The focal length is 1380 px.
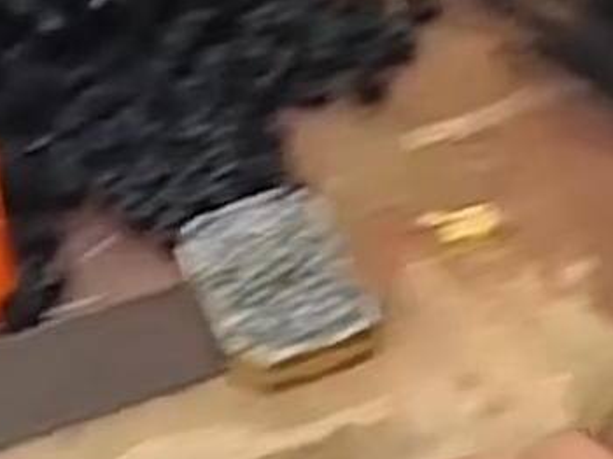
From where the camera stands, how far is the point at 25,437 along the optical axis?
50.2cm

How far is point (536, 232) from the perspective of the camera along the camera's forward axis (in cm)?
56.3

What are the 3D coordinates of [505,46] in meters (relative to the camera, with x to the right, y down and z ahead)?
(0.094, -0.086, 0.655)

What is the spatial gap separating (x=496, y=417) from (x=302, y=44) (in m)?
0.22

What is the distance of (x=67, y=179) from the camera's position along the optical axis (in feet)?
1.93

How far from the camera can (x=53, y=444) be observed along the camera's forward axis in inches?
19.71

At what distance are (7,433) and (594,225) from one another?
24.7cm

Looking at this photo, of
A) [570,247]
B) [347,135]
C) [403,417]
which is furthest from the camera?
[347,135]

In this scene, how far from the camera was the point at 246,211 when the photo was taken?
1.842 ft

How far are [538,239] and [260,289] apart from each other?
118 millimetres

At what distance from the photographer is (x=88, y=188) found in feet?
1.93

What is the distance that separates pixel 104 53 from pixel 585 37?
22.3 centimetres

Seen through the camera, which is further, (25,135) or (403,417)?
(25,135)

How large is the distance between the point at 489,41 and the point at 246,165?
0.15 meters

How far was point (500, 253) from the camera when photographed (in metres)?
0.56

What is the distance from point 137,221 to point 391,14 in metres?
0.18

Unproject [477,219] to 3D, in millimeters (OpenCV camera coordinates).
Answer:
(70, -4, 568)

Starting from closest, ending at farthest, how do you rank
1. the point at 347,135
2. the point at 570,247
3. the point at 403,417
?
the point at 403,417
the point at 570,247
the point at 347,135

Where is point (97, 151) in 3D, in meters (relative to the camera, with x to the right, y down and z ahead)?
(-0.091, -0.034, 0.600)

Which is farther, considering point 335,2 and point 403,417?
point 335,2

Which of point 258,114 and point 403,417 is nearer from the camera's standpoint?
point 403,417

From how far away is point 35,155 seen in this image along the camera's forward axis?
594mm

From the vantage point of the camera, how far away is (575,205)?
571mm
